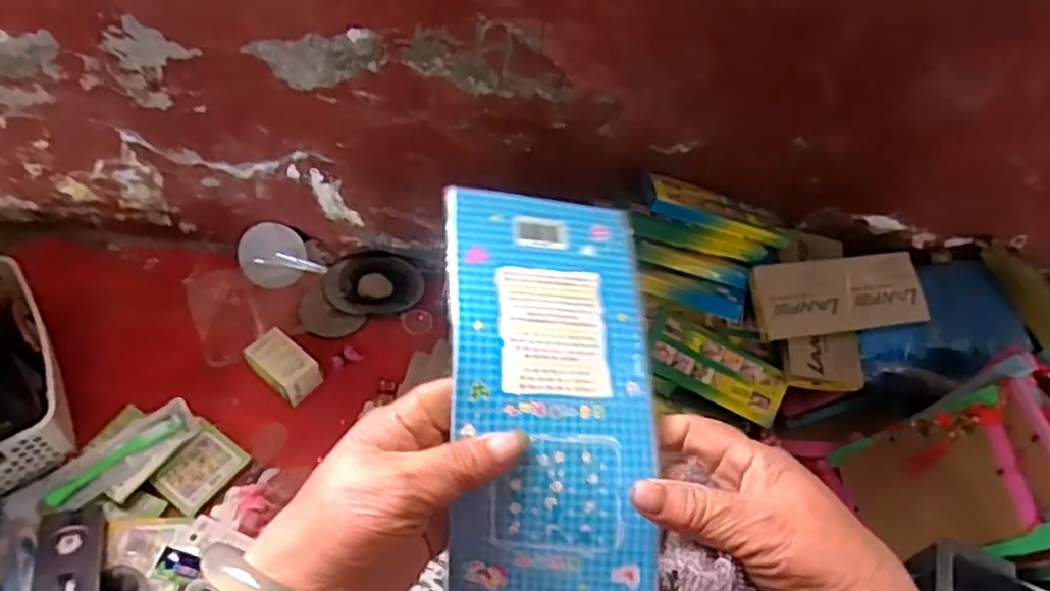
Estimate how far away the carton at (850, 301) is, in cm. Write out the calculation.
Opposite edges: (753, 305), (921, 286)
Actual size ≈ 20.3 cm
Size in pixels = sqrt((921 - 753)^2 + (305 - 286)^2) = 169 px
Focal length ≈ 700 px
Distance = focal length * actual size / size in pixels = 700 * 20.3 / 169 = 84.1 cm
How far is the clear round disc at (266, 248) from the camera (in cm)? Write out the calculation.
Opposite edges: (236, 254), (307, 254)
Actual size ≈ 10.0 cm
Size in pixels = 307 - 236 = 71 px
Distance = focal length * actual size / size in pixels = 700 * 10.0 / 71 = 98.6 cm
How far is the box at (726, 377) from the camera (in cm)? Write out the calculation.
Opposite edges: (648, 336), (782, 401)
Actual size ≈ 17.6 cm
Size in pixels = sqrt((782 - 648)^2 + (401 - 336)^2) = 149 px
Distance = focal length * actual size / size in pixels = 700 * 17.6 / 149 = 82.7 cm
